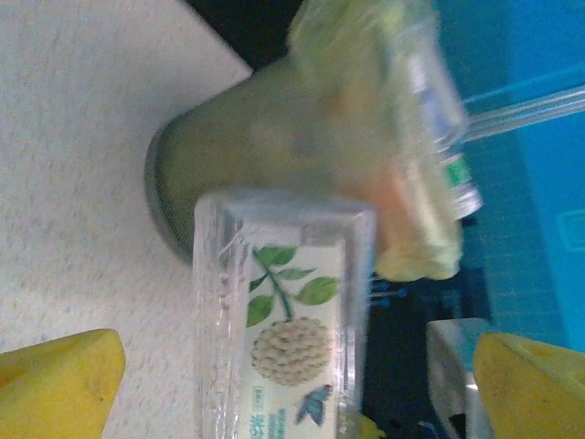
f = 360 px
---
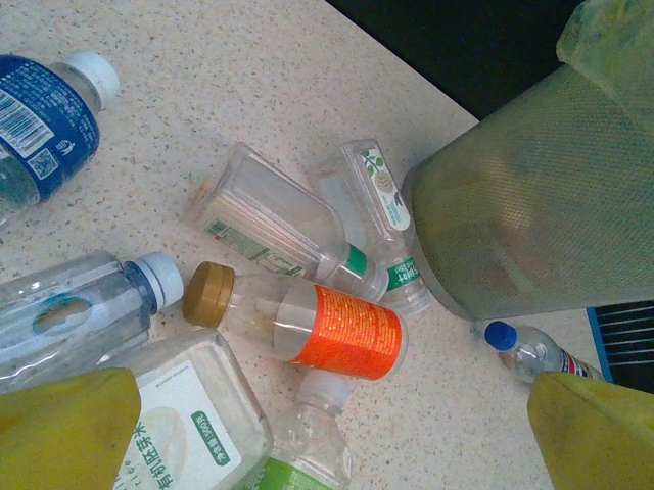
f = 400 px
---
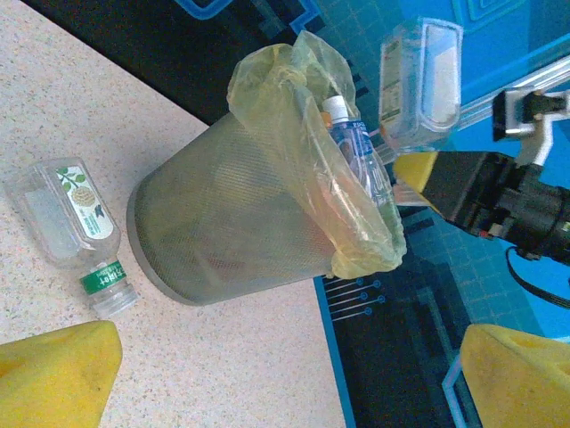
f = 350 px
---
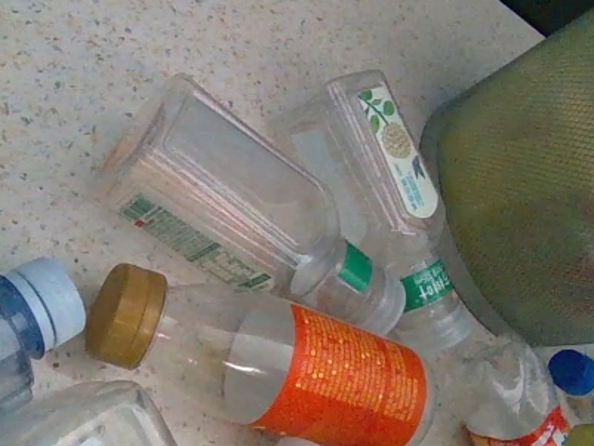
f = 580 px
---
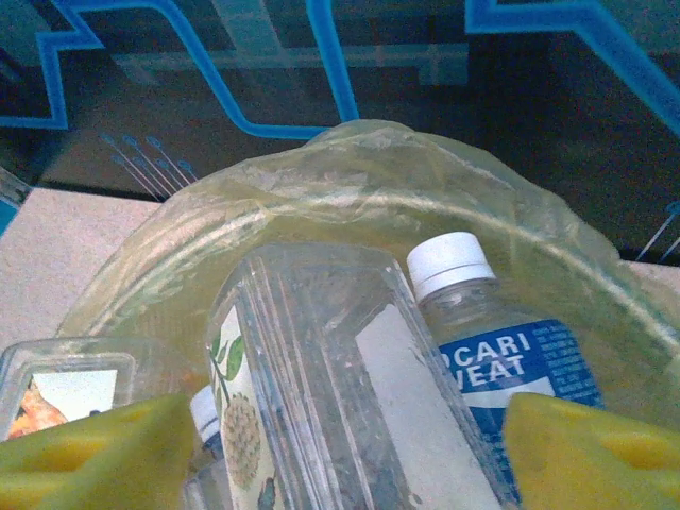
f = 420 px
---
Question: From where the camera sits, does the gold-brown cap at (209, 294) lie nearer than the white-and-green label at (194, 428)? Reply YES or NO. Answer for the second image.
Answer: NO

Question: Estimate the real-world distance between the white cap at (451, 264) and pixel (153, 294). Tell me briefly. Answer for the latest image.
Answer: About 0.130 metres apart.

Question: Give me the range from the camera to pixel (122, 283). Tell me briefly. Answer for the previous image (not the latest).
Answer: I'd estimate 0.217 metres.

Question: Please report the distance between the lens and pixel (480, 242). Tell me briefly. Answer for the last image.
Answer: I'd estimate 0.162 metres.

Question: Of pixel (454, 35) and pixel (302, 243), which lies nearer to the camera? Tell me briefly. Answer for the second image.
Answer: Pixel (302, 243) is closer to the camera.

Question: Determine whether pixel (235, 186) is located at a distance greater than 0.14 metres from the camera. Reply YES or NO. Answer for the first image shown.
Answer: YES

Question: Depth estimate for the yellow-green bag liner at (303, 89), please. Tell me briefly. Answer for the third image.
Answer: About 0.306 metres from the camera.

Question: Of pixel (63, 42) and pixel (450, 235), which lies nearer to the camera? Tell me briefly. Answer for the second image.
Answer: Pixel (63, 42) sits closer.

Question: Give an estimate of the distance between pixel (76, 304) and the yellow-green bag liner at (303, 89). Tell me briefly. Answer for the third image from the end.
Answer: 0.308 metres

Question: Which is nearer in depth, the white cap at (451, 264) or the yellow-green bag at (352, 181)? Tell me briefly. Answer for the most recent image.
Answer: The white cap is the nearer one.

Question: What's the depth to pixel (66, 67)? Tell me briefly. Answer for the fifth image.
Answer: Roughly 0.401 metres.

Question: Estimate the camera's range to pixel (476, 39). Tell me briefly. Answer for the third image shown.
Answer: I'd estimate 0.648 metres.

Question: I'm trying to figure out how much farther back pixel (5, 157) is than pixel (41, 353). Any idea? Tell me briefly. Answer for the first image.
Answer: That's about 0.200 metres.

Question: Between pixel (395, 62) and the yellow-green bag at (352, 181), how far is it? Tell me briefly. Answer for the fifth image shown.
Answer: They're about 0.163 metres apart.

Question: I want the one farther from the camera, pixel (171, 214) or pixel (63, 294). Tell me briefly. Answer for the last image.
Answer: Pixel (63, 294), by depth.

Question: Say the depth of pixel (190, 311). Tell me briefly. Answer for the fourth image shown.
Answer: Depth: 0.230 metres.

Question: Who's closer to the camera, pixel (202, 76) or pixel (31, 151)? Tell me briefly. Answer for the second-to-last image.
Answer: The closer one is pixel (31, 151).

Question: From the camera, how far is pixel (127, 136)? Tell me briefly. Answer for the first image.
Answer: About 0.377 metres from the camera.

